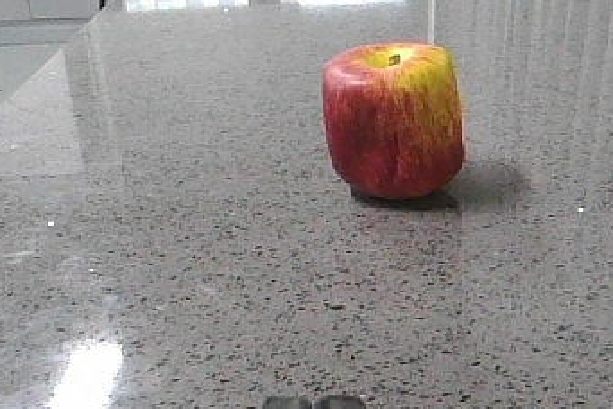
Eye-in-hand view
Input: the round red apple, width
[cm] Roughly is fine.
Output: Best guess: 6 cm.
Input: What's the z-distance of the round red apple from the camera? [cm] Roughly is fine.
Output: Depth: 39 cm.
